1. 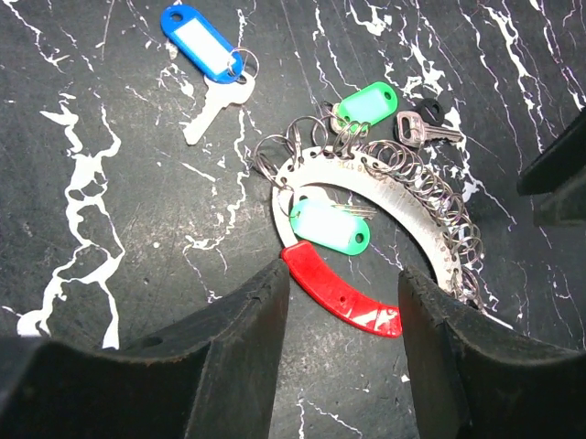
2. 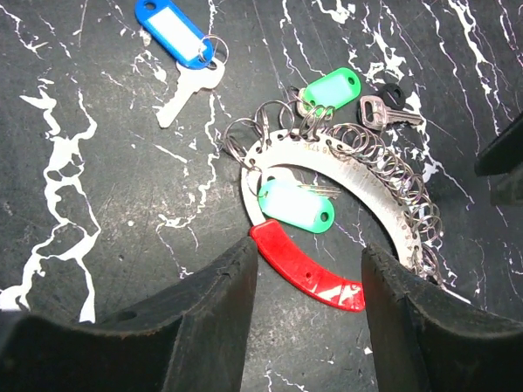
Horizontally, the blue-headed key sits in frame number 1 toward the left.
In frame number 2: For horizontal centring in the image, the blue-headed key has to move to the right.
